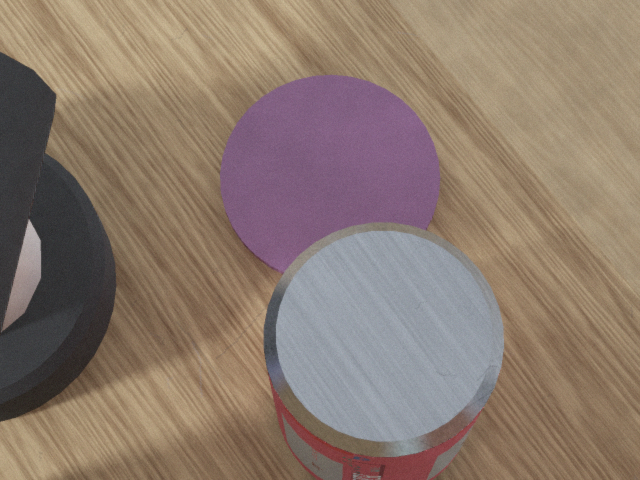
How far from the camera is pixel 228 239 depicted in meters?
0.545

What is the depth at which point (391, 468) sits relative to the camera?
1.430 ft

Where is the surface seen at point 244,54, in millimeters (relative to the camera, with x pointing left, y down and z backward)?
(31, -76, -569)

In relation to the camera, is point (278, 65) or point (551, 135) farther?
point (551, 135)

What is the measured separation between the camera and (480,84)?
4.975 ft

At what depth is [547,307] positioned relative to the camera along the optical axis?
0.536 meters

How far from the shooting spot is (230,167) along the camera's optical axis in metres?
0.550

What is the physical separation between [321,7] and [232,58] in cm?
4.3

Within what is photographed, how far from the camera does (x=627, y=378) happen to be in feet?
1.729

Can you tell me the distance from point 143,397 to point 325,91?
5.62 inches

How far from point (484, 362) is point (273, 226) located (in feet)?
0.487

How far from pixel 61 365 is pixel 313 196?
4.71 inches

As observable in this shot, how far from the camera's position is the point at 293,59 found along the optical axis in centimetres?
56.8

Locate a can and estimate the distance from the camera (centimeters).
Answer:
(381, 353), 41.8 centimeters

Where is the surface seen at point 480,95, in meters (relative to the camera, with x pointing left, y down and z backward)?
(-0.176, -0.158, -1.512)

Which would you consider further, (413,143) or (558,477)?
(413,143)

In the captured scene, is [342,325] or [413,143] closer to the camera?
[342,325]

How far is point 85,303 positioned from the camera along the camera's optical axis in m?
0.502
